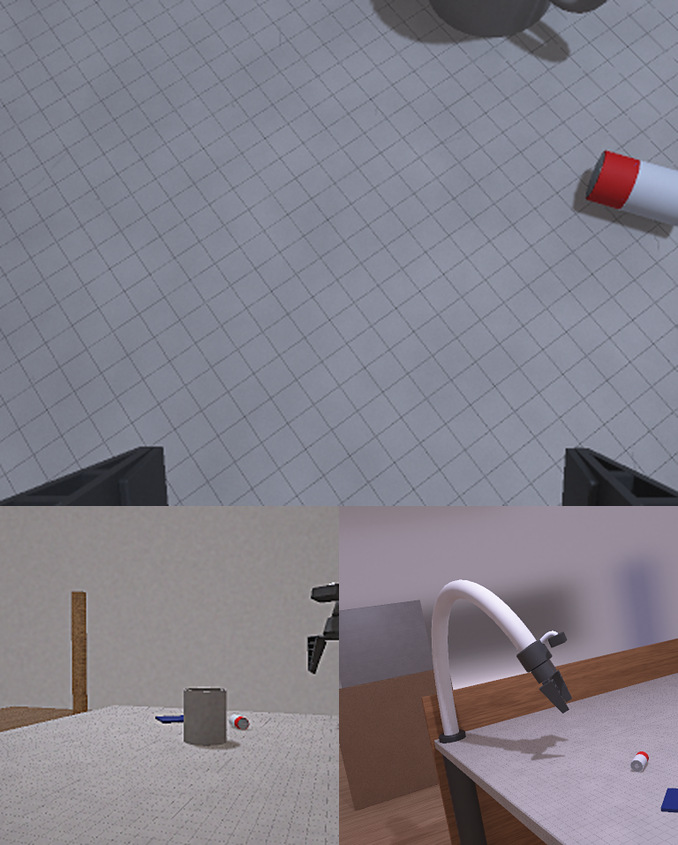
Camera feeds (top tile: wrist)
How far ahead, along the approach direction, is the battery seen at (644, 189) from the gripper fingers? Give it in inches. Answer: about 5.5 in
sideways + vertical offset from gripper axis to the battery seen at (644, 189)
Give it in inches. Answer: 5.1 in to the right / 3.3 in up
